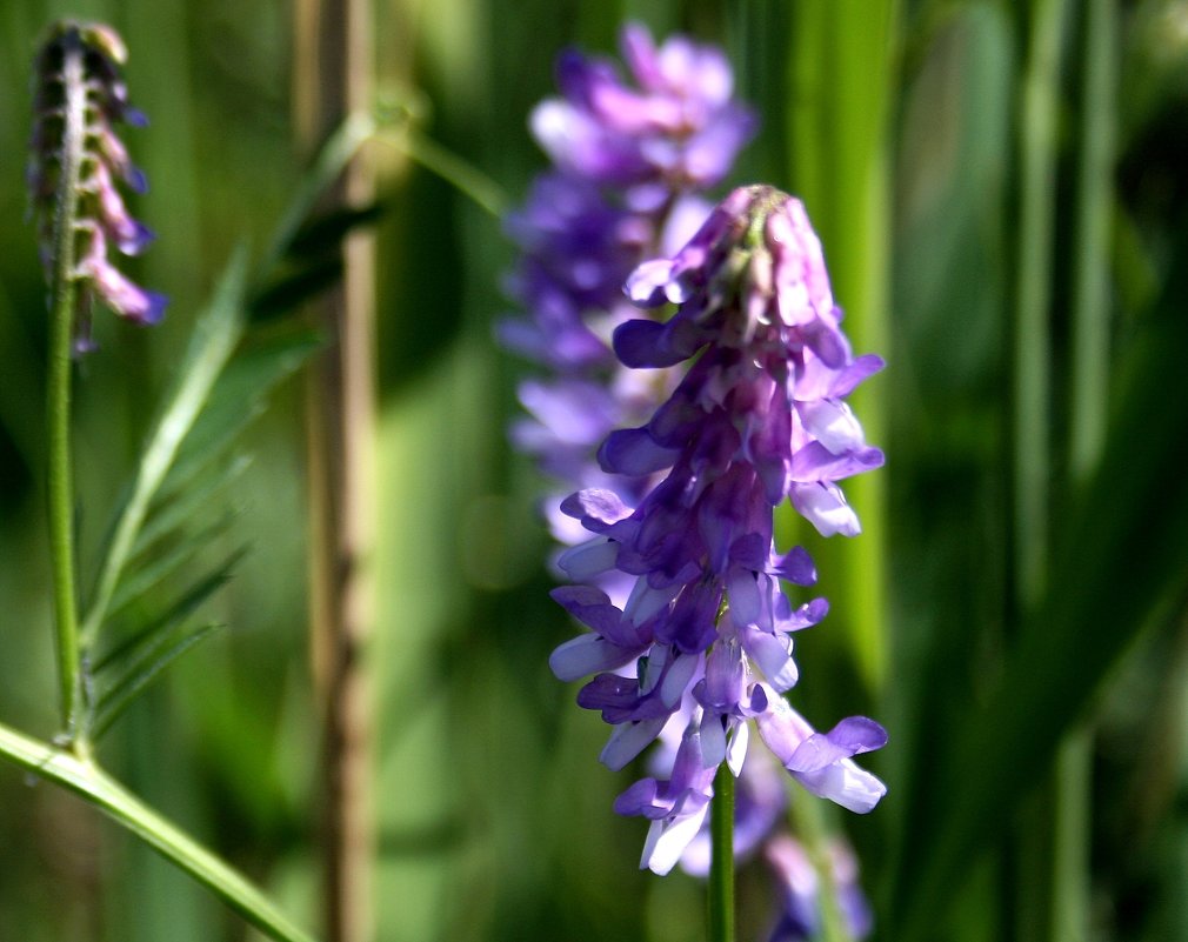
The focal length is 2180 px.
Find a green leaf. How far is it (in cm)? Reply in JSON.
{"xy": [169, 431], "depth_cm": 23.2}
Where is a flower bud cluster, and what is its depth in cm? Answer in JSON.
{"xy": [87, 168], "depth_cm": 20.6}
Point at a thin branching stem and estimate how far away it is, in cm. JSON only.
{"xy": [61, 385], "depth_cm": 20.1}
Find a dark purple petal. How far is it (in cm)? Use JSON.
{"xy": [838, 743], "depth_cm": 17.7}
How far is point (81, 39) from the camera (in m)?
0.204
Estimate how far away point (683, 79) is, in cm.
30.1
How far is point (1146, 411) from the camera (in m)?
0.247
